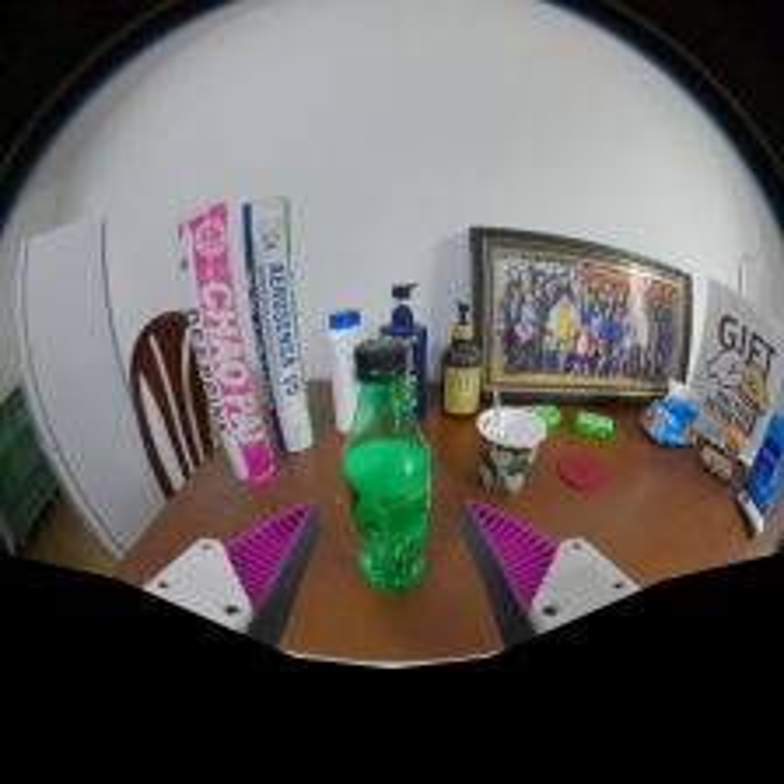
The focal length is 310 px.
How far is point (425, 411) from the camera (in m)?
0.57
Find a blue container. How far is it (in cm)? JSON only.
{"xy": [404, 327], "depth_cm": 49.9}
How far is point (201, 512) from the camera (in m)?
0.35
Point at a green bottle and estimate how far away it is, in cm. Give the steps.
Location: (386, 453)
Edge pixels: (344, 465), (428, 465)
Apparent span = 428 − 344 = 84 px
True span ≈ 5.7 cm
Distance = focal length × true span / apparent span = 310 × 5.7 / 84 = 21.0 cm
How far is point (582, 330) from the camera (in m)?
0.54
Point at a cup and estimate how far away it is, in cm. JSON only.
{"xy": [509, 453], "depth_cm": 34.1}
